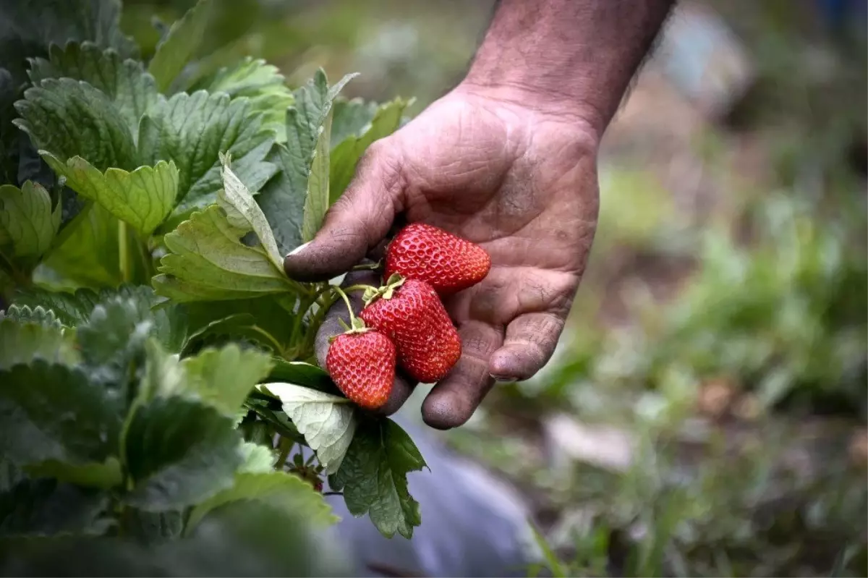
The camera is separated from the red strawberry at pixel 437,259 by 475 mm.
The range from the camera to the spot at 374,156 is 488 mm.
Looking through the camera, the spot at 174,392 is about 363 mm away.
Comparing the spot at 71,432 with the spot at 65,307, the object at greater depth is the spot at 65,307.
